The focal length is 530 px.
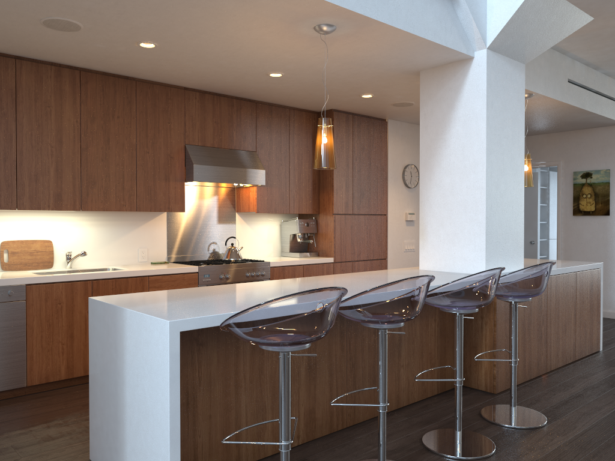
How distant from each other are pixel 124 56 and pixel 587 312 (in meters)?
4.57

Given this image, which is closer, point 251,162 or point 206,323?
point 206,323

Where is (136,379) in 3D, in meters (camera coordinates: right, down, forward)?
(-0.76, 0.66, 2.37)

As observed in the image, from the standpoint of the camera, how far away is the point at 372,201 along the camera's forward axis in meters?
6.28

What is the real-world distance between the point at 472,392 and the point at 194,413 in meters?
2.25

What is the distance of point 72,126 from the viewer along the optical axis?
4236 millimetres

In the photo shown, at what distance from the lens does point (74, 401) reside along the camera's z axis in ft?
12.2

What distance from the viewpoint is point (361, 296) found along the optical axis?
2.37m

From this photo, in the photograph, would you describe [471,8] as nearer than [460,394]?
No

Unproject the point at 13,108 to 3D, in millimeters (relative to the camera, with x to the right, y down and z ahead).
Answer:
(-2184, -904, 3957)

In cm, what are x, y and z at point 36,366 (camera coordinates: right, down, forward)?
(-197, 99, 387)

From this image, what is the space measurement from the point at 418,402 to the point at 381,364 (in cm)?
134

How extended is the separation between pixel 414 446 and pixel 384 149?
4.09 metres

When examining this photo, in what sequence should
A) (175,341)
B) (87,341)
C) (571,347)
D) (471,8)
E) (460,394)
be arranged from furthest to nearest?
(571,347), (87,341), (471,8), (460,394), (175,341)

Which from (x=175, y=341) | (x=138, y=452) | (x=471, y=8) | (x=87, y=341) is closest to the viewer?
(x=175, y=341)

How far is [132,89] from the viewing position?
4559 mm

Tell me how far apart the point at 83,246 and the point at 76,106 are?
121 cm

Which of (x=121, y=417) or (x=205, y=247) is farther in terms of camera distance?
(x=205, y=247)

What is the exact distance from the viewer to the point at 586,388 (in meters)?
4.01

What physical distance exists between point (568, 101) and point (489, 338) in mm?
3098

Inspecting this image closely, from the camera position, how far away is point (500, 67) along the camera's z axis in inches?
161

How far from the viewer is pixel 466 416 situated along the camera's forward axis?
11.3 ft

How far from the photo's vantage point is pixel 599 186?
22.9 feet
